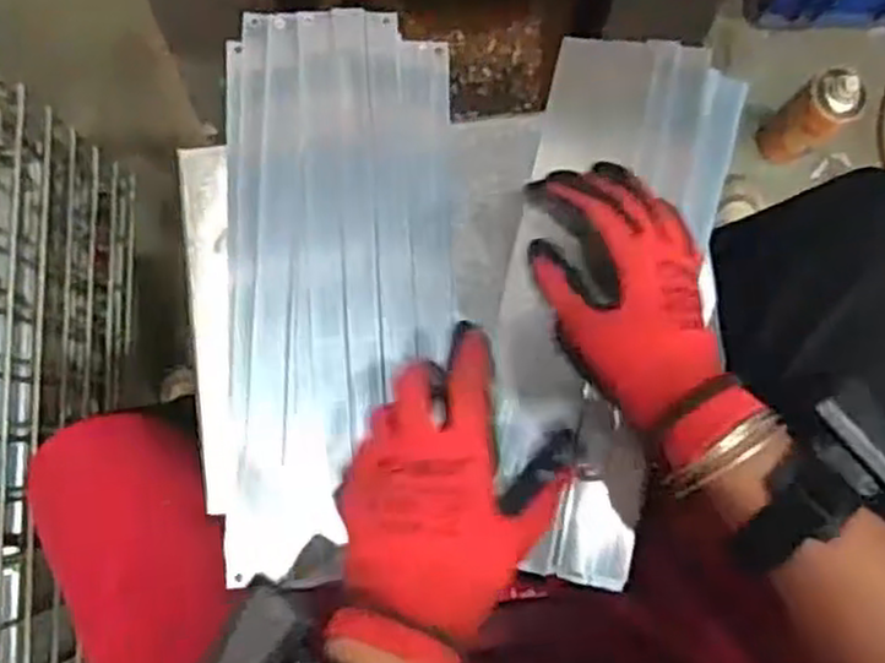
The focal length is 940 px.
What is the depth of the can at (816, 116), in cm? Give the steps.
Endpoints: (763, 160), (858, 75)
Physical span ≈ 15.0 cm
Span in the image = √((858 − 763)² + (160 − 75)²) = 127 px
Distance = focal length × physical span ÷ span in the image = 940 × 15.0 ÷ 127 = 111.0 cm
